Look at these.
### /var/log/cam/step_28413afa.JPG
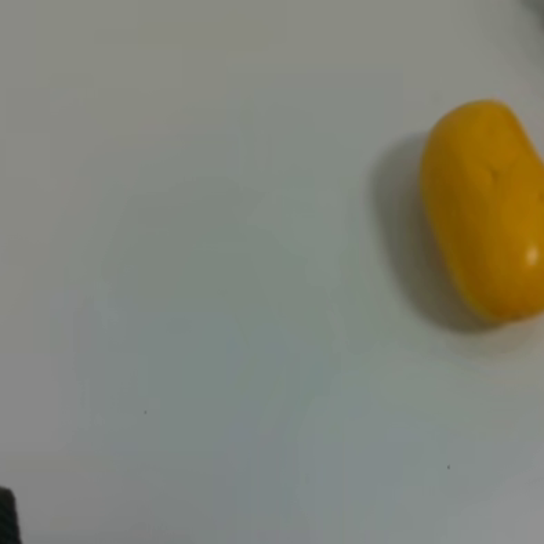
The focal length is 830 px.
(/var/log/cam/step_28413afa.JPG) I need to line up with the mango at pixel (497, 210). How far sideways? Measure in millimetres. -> 73 mm right
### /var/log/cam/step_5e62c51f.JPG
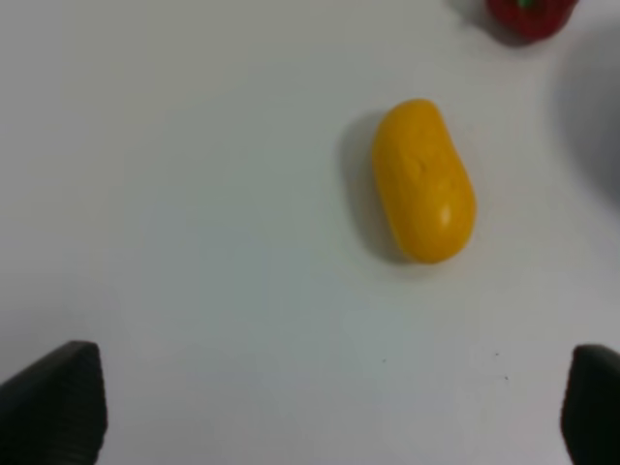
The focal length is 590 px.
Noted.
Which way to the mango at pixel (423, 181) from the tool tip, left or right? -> right
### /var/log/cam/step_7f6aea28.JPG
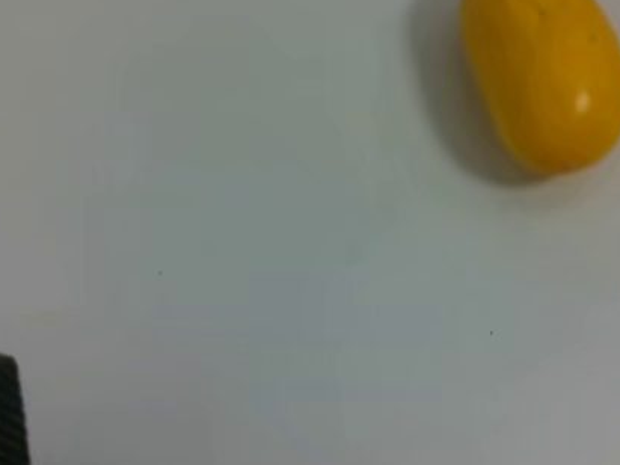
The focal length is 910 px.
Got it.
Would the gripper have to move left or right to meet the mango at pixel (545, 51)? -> right
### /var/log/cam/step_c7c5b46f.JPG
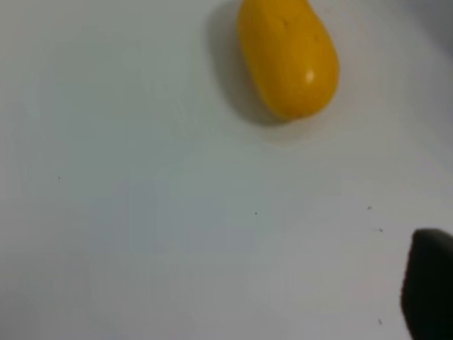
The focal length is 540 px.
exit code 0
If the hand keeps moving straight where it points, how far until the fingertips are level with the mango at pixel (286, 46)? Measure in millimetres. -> around 249 mm
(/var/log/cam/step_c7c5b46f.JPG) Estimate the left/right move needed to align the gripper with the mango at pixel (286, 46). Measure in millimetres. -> 72 mm right
